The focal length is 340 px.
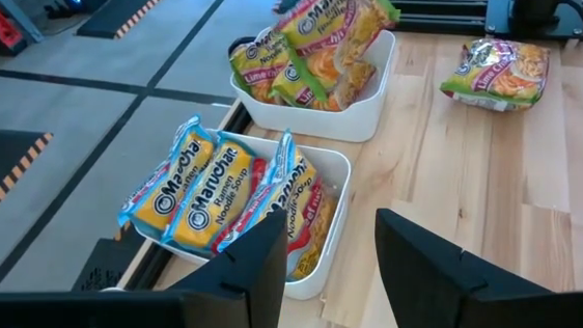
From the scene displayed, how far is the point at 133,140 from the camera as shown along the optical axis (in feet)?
5.792

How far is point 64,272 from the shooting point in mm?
1400

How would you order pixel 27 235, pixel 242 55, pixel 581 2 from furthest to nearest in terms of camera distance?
pixel 27 235, pixel 581 2, pixel 242 55

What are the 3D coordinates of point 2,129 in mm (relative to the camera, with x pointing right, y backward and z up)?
(-1777, -2084, 214)

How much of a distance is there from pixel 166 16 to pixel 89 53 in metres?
0.609

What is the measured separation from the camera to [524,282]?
6.0 centimetres

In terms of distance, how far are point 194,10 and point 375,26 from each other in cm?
244.5

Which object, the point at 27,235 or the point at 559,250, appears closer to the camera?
the point at 559,250

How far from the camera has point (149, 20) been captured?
8.334ft

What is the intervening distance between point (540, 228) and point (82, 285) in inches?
32.49

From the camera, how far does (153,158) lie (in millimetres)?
1664

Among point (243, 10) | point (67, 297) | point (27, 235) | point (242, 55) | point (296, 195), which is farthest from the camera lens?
point (243, 10)

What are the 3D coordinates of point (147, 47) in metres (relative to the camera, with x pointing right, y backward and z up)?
(-0.975, -2.294, 0.792)

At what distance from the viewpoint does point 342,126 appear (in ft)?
1.395

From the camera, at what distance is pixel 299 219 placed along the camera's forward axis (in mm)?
313

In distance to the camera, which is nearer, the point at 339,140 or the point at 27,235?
the point at 339,140

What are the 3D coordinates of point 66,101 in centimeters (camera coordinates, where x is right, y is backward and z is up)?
(-140.8, -212.0, 39.4)

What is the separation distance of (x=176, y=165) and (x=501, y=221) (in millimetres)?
344

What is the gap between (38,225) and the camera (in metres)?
1.566

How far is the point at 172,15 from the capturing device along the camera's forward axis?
2.509 m

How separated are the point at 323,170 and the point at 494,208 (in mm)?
190

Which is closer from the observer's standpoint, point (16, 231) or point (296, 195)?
point (296, 195)

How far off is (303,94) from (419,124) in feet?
0.534
